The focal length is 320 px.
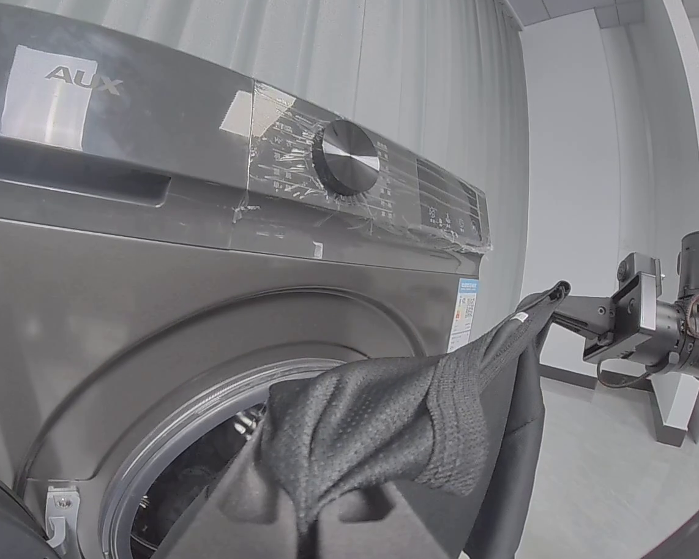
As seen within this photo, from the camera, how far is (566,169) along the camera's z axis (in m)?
2.10

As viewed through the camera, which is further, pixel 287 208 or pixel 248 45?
pixel 248 45

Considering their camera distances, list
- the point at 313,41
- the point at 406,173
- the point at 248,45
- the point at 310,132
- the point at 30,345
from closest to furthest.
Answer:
the point at 30,345 < the point at 310,132 < the point at 406,173 < the point at 248,45 < the point at 313,41

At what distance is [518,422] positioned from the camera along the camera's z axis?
0.24 m

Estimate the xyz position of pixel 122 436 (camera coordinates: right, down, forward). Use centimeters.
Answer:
(-14.9, 11.4, 17.4)

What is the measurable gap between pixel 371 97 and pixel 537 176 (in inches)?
73.67

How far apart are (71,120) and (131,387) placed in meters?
0.17

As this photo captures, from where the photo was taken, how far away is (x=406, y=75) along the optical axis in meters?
1.13

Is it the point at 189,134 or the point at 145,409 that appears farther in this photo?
the point at 145,409

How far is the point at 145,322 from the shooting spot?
16.8 centimetres

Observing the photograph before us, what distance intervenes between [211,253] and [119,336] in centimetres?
7.7

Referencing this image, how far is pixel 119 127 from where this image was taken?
12.9 cm

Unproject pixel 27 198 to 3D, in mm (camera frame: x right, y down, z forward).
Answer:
(-165, -36, 109)

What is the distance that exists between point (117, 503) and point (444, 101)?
1.67 metres

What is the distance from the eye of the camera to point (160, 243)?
164mm

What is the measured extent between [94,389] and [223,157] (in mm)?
169

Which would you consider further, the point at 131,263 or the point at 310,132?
the point at 310,132

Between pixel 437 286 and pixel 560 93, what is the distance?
108.88 inches

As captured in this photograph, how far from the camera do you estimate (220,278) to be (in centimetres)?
19.6

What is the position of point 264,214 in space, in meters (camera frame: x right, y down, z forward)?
(-0.057, -0.043, 0.205)

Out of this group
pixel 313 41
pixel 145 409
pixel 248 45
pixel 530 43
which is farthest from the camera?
pixel 530 43

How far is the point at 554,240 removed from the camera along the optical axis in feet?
7.19

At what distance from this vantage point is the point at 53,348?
0.434ft
